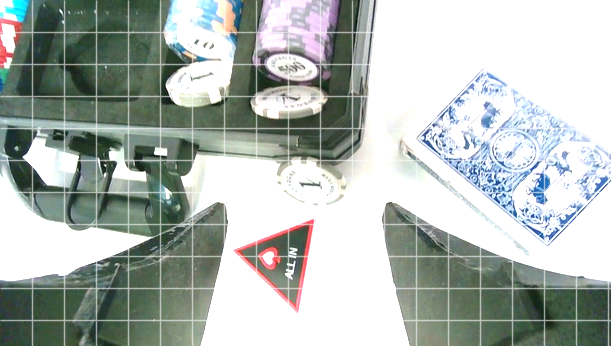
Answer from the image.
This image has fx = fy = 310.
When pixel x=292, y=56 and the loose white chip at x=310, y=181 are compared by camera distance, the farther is the loose white chip at x=310, y=181.
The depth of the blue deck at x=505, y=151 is 15.7 cm.
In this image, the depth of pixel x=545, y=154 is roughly 15.3 cm.
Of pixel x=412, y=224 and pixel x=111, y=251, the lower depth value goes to pixel x=412, y=224.
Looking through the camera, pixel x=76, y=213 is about 19.8 cm away.
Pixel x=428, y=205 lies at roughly 17.7 cm from the camera.
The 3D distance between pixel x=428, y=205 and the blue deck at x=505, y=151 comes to 4.8 cm.
